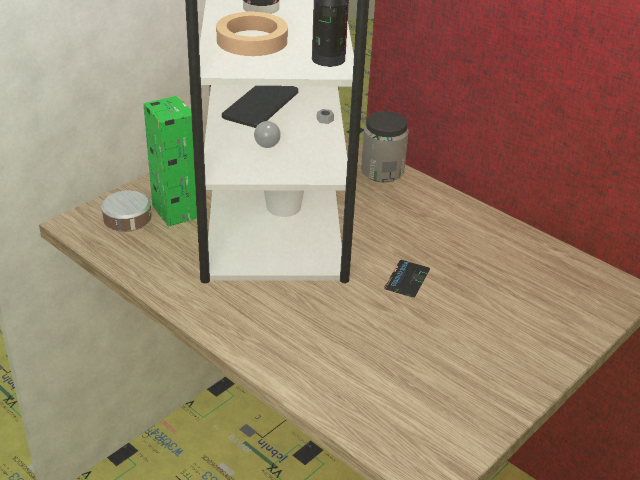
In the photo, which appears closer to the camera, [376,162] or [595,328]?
[595,328]

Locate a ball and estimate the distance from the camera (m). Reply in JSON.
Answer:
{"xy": [267, 134], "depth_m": 1.439}

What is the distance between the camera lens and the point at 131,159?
6.490 ft

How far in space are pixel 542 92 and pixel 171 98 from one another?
769 millimetres

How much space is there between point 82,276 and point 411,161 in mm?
810

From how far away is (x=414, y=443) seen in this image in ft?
4.03

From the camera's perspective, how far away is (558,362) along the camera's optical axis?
4.473 ft

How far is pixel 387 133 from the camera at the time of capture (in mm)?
1676

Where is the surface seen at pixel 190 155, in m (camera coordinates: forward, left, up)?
(1.544, 0.219, 0.143)

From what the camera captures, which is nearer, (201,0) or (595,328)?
(595,328)

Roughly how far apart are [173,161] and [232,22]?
0.896ft

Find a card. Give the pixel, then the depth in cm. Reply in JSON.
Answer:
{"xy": [407, 278], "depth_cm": 151.0}

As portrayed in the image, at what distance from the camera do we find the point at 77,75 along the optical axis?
1774mm

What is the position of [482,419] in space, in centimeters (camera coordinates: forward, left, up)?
(126.6, -22.6, -24.9)

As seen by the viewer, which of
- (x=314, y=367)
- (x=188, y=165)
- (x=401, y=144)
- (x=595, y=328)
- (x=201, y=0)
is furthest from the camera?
(x=201, y=0)

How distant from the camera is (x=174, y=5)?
1880mm

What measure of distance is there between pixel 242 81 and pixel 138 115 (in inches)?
28.22

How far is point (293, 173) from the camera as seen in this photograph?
141.0cm

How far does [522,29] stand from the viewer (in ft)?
5.97
